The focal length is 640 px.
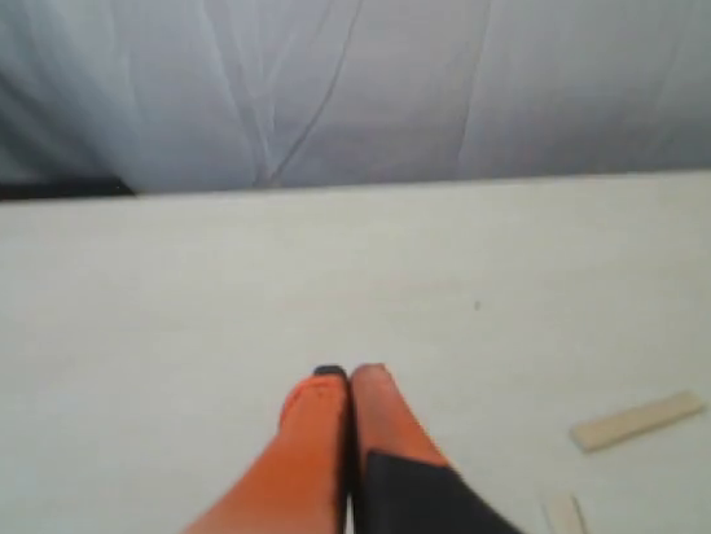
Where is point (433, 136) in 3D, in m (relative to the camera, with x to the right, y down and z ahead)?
(0.099, -0.166, 0.810)

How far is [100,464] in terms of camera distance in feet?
1.36

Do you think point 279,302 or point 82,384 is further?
point 279,302

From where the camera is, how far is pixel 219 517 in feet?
0.23

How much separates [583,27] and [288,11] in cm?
33.7

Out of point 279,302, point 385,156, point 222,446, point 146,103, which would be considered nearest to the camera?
point 222,446

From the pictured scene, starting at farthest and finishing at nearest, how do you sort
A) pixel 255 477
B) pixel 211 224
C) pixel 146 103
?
pixel 146 103
pixel 211 224
pixel 255 477

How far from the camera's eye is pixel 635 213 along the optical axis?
701 mm

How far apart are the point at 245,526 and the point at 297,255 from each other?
0.53 metres

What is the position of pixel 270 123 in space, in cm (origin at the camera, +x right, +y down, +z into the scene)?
(-10.3, -17.3, 76.3)

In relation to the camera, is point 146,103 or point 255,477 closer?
point 255,477

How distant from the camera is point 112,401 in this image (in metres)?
0.45

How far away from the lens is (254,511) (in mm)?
72

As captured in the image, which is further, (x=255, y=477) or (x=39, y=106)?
(x=39, y=106)

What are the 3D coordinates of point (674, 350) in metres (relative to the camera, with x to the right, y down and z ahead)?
(0.264, 0.069, 0.542)

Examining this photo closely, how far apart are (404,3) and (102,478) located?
1.772ft

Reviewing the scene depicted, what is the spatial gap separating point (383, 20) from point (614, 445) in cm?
48.0

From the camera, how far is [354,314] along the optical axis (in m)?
0.54

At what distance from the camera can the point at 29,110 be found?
789 mm

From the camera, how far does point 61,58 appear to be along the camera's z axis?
69.2 centimetres

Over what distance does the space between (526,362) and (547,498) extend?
0.386ft

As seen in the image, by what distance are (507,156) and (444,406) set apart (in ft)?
1.55

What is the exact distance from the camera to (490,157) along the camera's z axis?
84.8 centimetres
